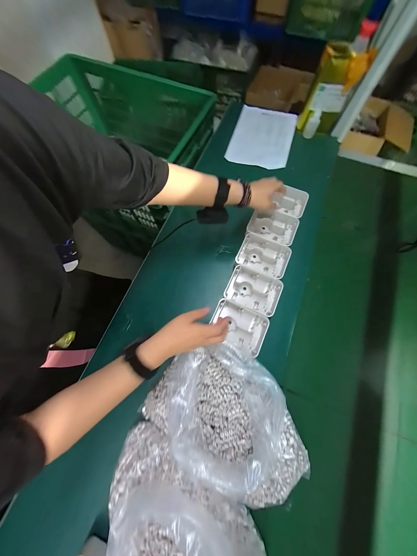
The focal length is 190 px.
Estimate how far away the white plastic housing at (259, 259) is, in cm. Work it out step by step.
Edge pixels: (240, 247), (287, 265)
Actual span ≈ 13.8 cm
Apparent span = √((287 − 240)² + (265 − 247)²) = 50 px
Depth = focal length × actual span / apparent span = 190 × 13.8 / 50 = 52.4 cm
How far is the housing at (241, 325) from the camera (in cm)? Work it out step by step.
Edge pixels: (212, 316), (264, 339)
Actual span ≈ 13.5 cm
Apparent span = √((264 − 212)² + (339 − 316)²) = 57 px
Depth = focal length × actual span / apparent span = 190 × 13.5 / 57 = 45.0 cm
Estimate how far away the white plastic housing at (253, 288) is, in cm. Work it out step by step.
Edge pixels: (229, 280), (278, 300)
Actual span ≈ 13.8 cm
Apparent span = √((278 − 229)² + (300 − 280)²) = 53 px
Depth = focal length × actual span / apparent span = 190 × 13.8 / 53 = 49.5 cm
